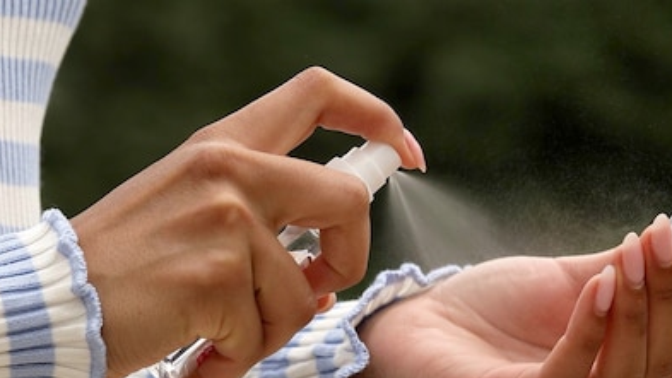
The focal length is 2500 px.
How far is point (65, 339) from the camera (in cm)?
92.3
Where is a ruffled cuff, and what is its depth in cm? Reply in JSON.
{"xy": [86, 325], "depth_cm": 92.0}
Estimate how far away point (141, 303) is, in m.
0.921
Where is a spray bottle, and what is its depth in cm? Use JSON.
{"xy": [294, 243], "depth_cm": 100.3}
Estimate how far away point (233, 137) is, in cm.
93.6
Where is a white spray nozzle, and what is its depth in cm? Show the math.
Position in the image: (370, 165)
Edges: (329, 163), (400, 165)
Size in pixels = sqrt((400 - 329)**2 + (165 - 163)**2) = 71 px
Physical size ~ 2.8 cm
Distance = focal length * physical size / size in pixels = 2500 * 2.8 / 71 = 98.6 cm
